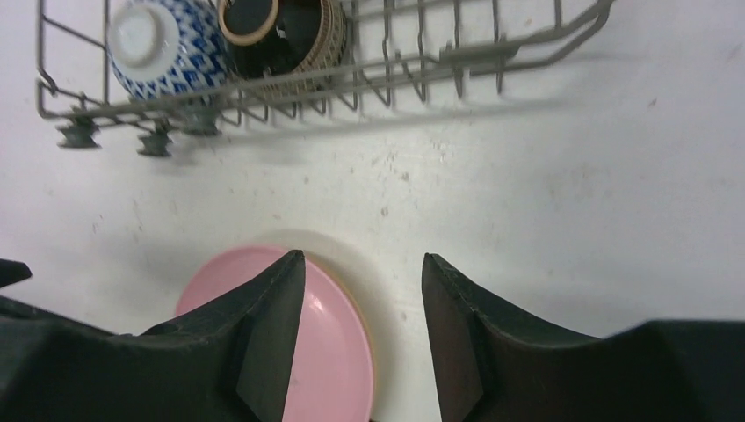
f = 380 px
### Please identify which of the blue-white bowl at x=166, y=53 and the pink plate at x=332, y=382 is closest to the gripper fingertips.
pink plate

